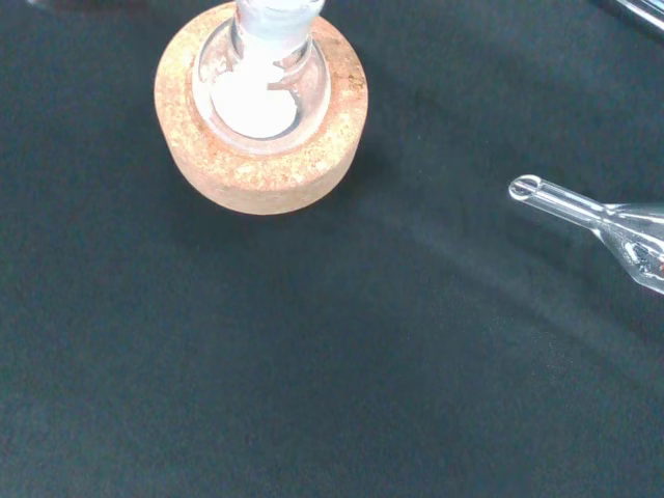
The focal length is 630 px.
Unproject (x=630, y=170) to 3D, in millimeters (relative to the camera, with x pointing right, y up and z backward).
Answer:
(129, 35, -279)

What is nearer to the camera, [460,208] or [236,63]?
[236,63]

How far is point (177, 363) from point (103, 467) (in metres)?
0.042

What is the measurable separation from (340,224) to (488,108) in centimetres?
8.6

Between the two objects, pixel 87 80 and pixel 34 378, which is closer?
pixel 34 378

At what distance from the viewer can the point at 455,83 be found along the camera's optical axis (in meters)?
0.280

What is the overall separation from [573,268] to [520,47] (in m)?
0.104

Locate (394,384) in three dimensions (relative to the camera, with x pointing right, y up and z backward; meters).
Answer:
(0.023, -0.052, -0.243)

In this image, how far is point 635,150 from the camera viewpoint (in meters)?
0.282

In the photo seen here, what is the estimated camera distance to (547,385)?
249mm

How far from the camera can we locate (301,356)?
241 millimetres

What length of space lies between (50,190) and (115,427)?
0.308ft

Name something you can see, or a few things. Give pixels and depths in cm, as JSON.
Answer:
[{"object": "flask", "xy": [265, 88], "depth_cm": 22.1}]

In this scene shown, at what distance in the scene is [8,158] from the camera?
24.7 cm

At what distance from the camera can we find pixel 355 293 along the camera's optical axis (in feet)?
0.820

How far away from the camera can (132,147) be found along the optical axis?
0.255 meters

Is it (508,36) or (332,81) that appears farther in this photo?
(508,36)

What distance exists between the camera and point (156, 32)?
10.58 inches
